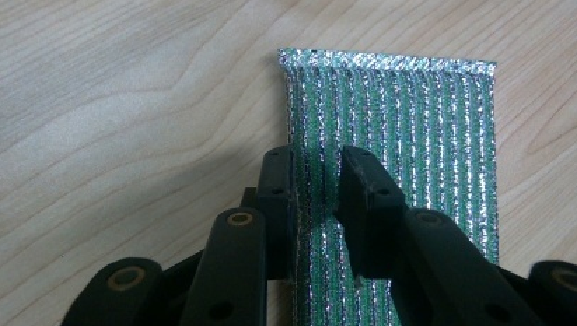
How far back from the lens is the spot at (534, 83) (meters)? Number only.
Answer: 0.149
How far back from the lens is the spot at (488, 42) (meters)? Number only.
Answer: 0.145
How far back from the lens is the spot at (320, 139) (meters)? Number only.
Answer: 0.107
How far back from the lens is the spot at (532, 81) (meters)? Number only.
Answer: 0.149
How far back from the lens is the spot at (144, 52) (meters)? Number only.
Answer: 0.115
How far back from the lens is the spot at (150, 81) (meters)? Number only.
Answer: 0.115
